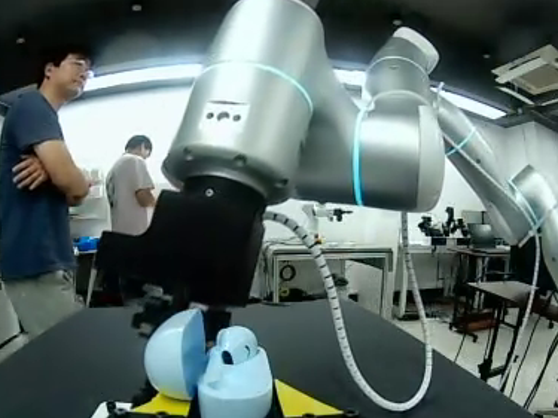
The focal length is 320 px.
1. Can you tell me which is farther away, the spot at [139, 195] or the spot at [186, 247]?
Farther: the spot at [139, 195]
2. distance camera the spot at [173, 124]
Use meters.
It's roughly 3.11 metres from the lens.
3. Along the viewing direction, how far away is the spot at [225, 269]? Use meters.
0.18 metres, roughly.
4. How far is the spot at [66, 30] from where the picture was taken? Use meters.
It's roughly 2.41 metres from the lens.
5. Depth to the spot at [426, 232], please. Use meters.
The spot at [426, 232] sits about 2.90 metres away.
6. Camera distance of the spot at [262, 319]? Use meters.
It's 0.61 metres away.
